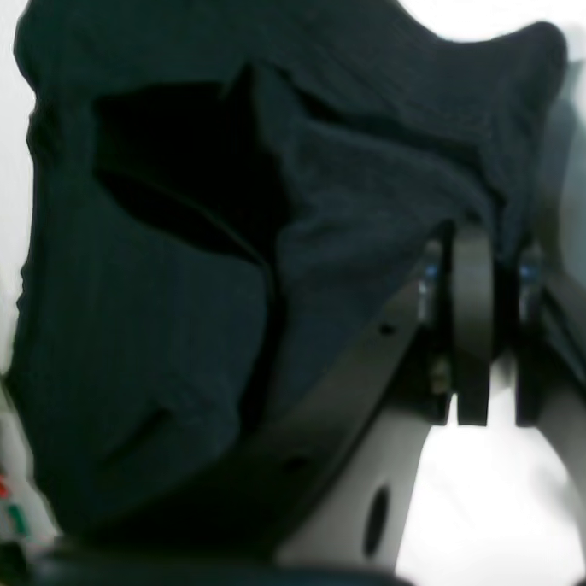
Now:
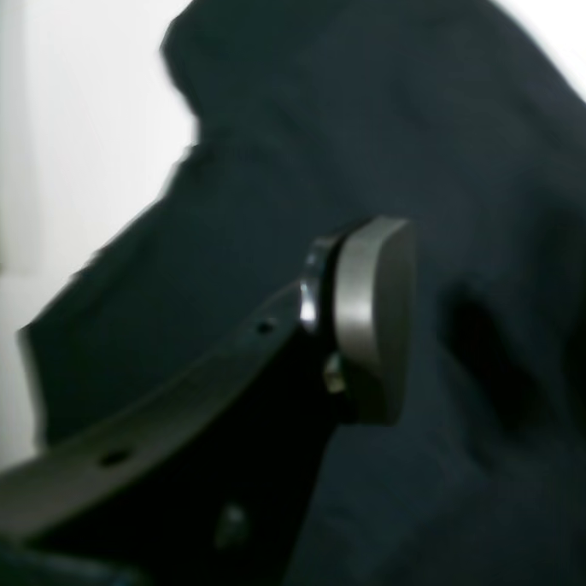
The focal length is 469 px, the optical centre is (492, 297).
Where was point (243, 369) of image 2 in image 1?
on the gripper
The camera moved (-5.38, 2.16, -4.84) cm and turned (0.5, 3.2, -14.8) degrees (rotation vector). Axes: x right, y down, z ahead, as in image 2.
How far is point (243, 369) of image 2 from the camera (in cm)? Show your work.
In image 1: it moves with the camera, so can't triangulate
Depth ≈ 7.1 cm
